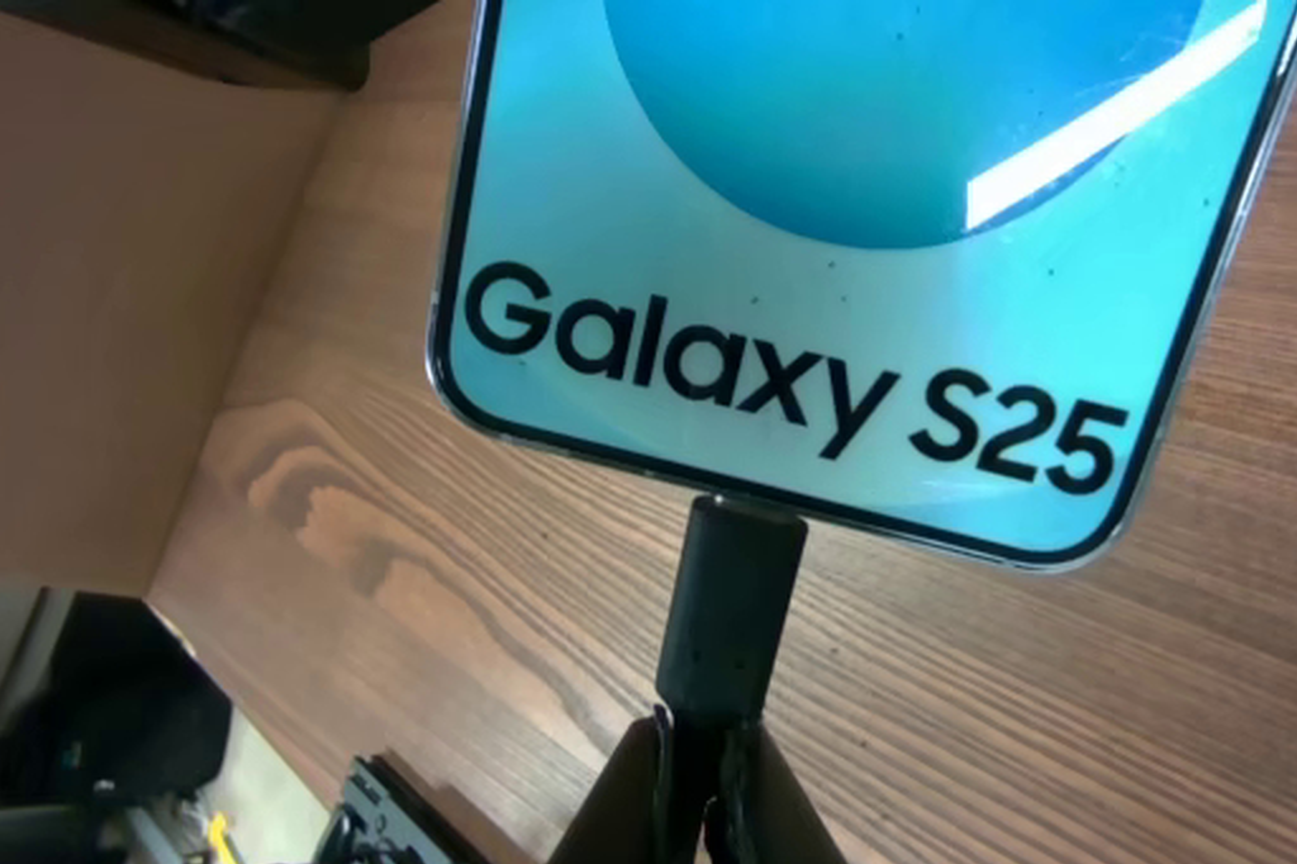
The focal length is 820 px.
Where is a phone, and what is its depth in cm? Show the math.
Location: (847, 224)
Edge pixels: (456, 173), (1214, 291)
Apparent size = √((1214 - 456)² + (291 - 173)²) = 767 px
Physical size ≈ 6.7 cm
Distance = focal length · physical size / apparent size = 820 · 6.7 / 767 = 7.2 cm
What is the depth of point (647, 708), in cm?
43.5
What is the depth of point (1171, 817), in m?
0.298
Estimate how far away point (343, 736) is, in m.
0.568
